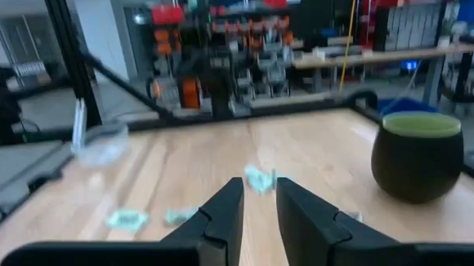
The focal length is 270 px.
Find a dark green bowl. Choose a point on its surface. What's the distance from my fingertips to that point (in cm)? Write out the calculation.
Where the fingertips would meet: pixel (255, 187), depth ≈ 10.9 cm
Dark green bowl: pixel (417, 157), depth ≈ 32.1 cm
Ahead = object depth - fingertip depth = 32.1 - 10.9 = 21.2 cm
Right of the fingertips ≈ 21.8 cm
Down from the fingertips ≈ 0.0 cm
Total distance = √(ahead² + right² + down²) = √(21.2² + 21.8² + 0.0²) = 30.4 cm
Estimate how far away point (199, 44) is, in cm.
56.4
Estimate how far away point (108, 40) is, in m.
4.178
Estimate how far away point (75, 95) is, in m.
0.680
